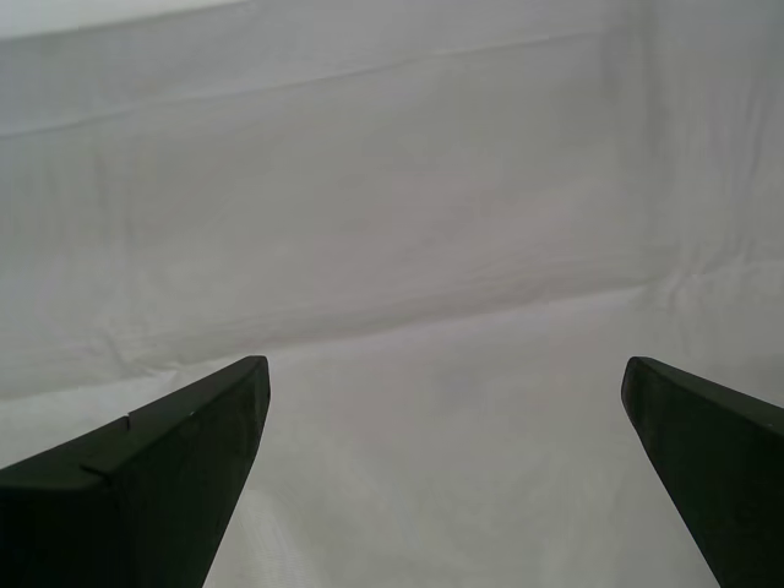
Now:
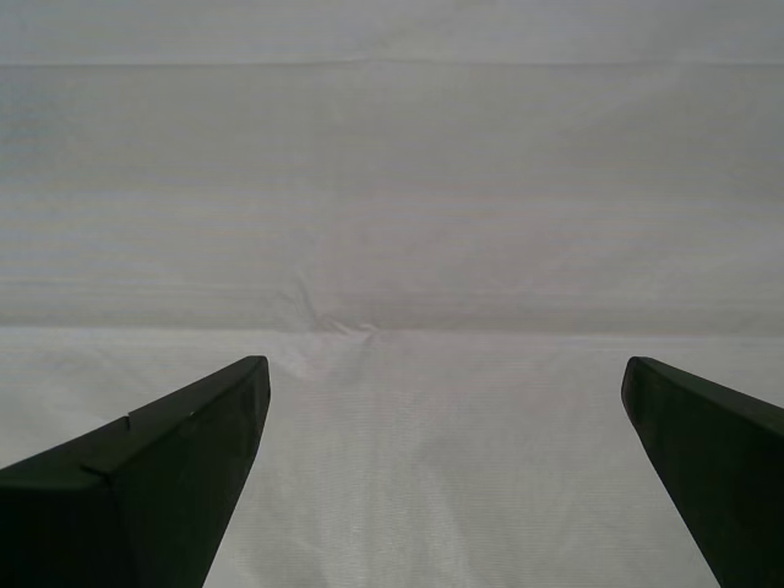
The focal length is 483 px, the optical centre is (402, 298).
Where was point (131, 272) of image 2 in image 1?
out of view
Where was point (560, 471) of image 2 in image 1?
[377, 468]
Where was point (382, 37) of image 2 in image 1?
[153, 84]
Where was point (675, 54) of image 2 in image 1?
[431, 51]
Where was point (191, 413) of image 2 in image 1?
on the gripper
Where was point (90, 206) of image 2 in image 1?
out of view
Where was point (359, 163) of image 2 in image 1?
[147, 209]
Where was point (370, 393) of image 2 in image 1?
hidden
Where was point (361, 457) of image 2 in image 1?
hidden
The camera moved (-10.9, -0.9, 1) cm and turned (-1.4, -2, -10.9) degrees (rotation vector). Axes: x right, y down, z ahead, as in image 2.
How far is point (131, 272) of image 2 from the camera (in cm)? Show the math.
Match in image 1: out of view, so can't triangulate
Depth by eye: about 28.7 cm
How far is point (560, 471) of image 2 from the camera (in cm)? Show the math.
Match in image 1: (377, 468)
Lens distortion: small
Without the rotation = (377, 468) rotated by (1.4, 2, 10.9) degrees = (364, 448)
Shift in x = 364 - 560 = -196 px
Pixels from centre = 364 - 402 = -38 px
Depth = (focal length * move right - pixels from centre * move ahead) / shift = (483 * (-10.9) - (-38) * 1) / (-196) = (-5264.7 - (-38)) / (-196) = -5226.7 / (-196) = 26.7 cm
